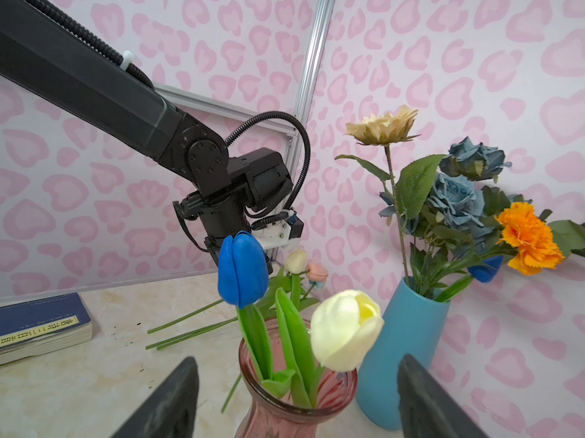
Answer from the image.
How much space is there between your fingertips and the pink vase near [276, 431]?
[A] 141 millimetres
[B] 80 millimetres
Answer: A
side-to-side offset of the blue vase near [413, 316] from fingertips
[A] right: 170 millimetres
[B] left: 170 millimetres
Answer: A
How far past the fingertips, in the pointing direction, is the blue vase near [413, 316]?
[A] 222 millimetres
[B] 139 millimetres
[C] 87 millimetres
Answer: A
side-to-side offset of the cream-white tulip near [346, 323] from fingertips
[A] right: 23 millimetres
[B] left: 23 millimetres
Answer: A
my fingertips and the blue tulip near [243, 278]: how far apart?
[A] 162 millimetres
[B] 35 millimetres
[C] 75 millimetres
Answer: C
